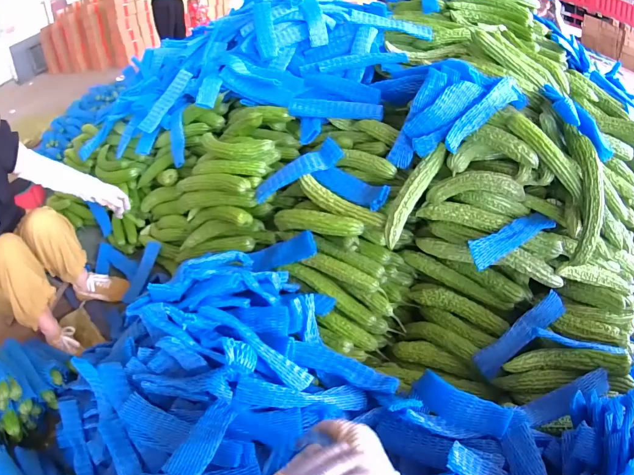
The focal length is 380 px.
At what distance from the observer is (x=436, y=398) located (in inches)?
23.44

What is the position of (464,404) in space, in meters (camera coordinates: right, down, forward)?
(0.251, 0.275, 0.551)

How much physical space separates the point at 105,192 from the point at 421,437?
3.446ft

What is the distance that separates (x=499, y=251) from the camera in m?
0.71

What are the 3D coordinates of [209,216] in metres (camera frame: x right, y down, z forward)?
(-0.298, -0.060, 1.015)

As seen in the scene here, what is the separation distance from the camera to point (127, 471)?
0.51m

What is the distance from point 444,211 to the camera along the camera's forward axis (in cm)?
77.5

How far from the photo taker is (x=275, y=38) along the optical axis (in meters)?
0.99

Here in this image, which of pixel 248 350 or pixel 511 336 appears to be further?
pixel 511 336

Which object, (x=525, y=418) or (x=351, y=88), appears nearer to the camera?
(x=525, y=418)

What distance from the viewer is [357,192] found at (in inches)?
32.94

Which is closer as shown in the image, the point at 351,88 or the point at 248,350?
the point at 248,350

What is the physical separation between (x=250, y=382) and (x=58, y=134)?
7.213 ft

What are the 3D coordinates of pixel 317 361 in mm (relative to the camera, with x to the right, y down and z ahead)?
(2, 236, 687)

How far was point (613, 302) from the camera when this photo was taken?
631 mm

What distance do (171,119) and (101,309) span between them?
634mm

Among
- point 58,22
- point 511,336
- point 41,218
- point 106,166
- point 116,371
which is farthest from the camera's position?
point 58,22

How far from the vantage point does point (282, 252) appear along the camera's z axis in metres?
0.90

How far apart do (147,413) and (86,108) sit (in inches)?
91.77

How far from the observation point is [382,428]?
590mm

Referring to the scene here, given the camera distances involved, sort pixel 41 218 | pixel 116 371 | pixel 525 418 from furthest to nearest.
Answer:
pixel 41 218, pixel 116 371, pixel 525 418

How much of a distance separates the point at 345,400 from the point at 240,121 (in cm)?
71.4

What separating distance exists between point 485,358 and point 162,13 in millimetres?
3491
